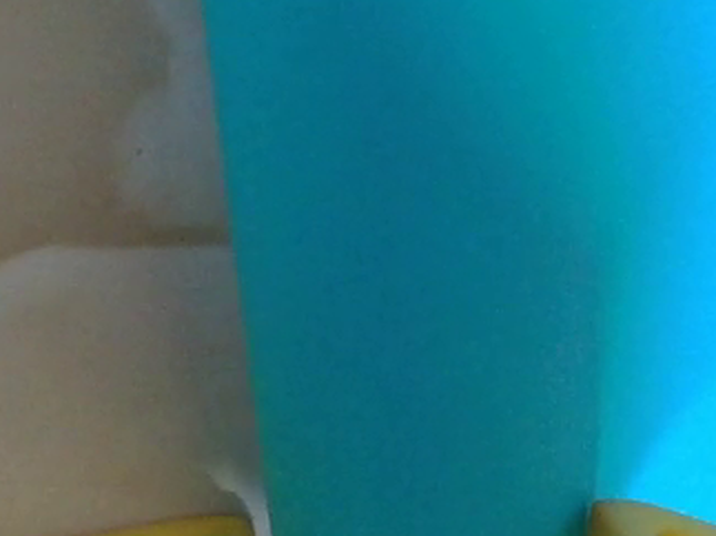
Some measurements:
**Camera distance of pixel (342,85) (metres)? Tell me briefly.**
Its depth is about 0.071m.

**Find the depth of pixel (652,149). In metres, please. Tell me briefly.**
It's roughly 0.086m from the lens.

**Kindly provide the distance between pixel (107,382) and pixel (519,189). In metres, please. Tell me briefly.**
roughly 0.041m

**Please compute the straight-line distance between pixel (342,85) and pixel (652,149). In metres, please. Tell me briefly.**
approx 0.035m

**how far pixel (595,27) from pixel (453,526)
In metres, please. Tell me briefly.**
Approximately 0.051m.

**From this vantage point, how far off is pixel (453,526) (metres)? Tell me briefly.**
Around 0.091m.

**Report the depth value at pixel (107,382). In metres, please. Tell me briefly.**
Depth: 0.079m.

**how far away is pixel (313,355) from the camera in this shot
In metres, please. Tell me briefly.**
Estimated at 0.081m.

